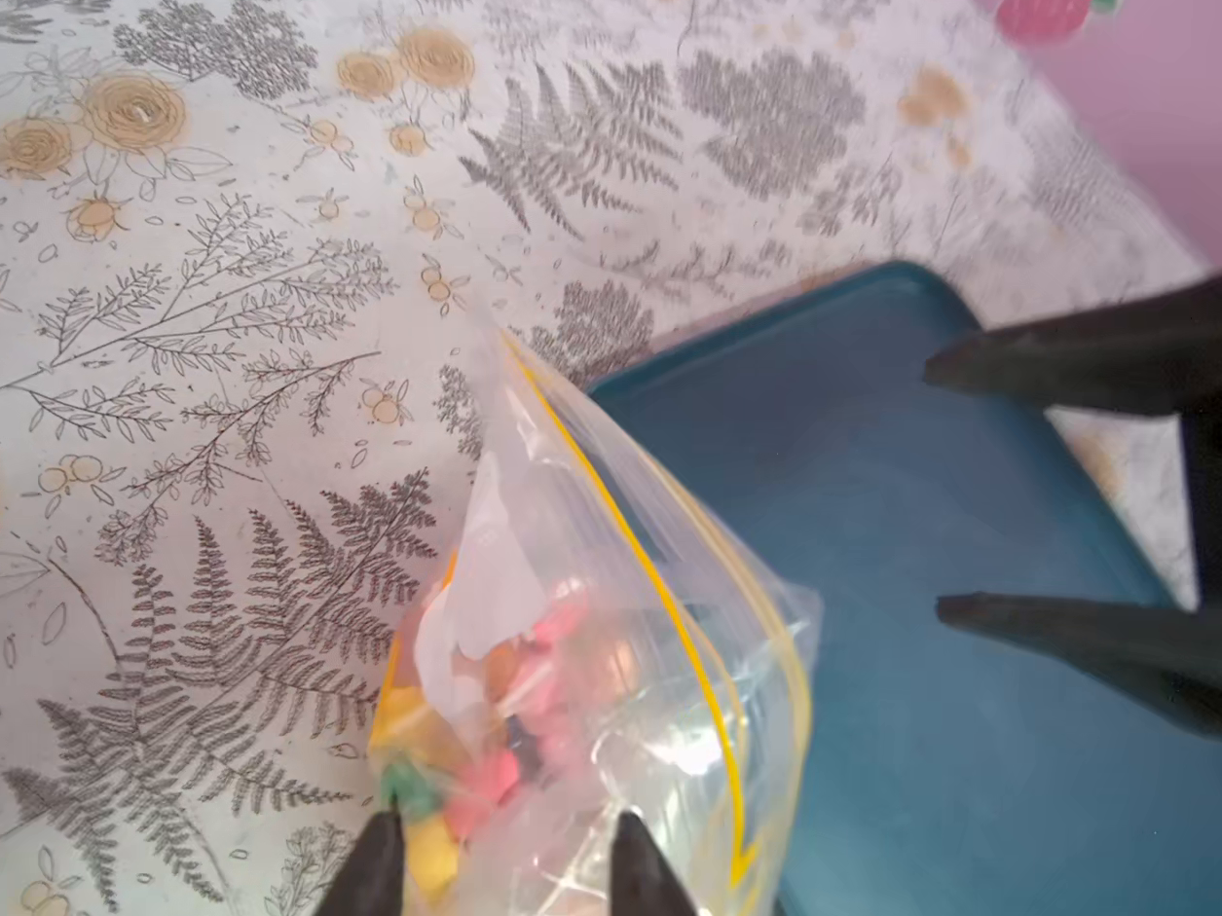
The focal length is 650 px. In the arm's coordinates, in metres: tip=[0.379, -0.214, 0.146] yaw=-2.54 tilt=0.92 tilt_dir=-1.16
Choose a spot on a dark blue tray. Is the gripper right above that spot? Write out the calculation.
Dark blue tray: at (1053, 864)
Where the gripper would land: (417, 808)
Offset right in the picture ~ 0.249 m
Offset up in the picture ~ -0.021 m
Picture right, in the arm's axes = (cos(yaw), sin(yaw)) = (cos(-2.54), sin(-2.54)) = (-0.824, -0.566)
Picture up, in the arm's axes = (-sin(yaw), cos(yaw)) = (0.566, -0.824)
Move = offset right * picture right + offset up * picture up = 0.249 * (-0.824, -0.566) + (-0.021) * (0.566, -0.824) = (-0.217, -0.124) m
New position = tip + move = (0.379, -0.214) + (-0.217, -0.124) = (0.162, -0.338) m
Length of the move = sqrt((-0.217)**2 + (-0.124)**2) = 0.250 m
Lined up (within 0.02 m)? 0.250 >= 0.02, so no
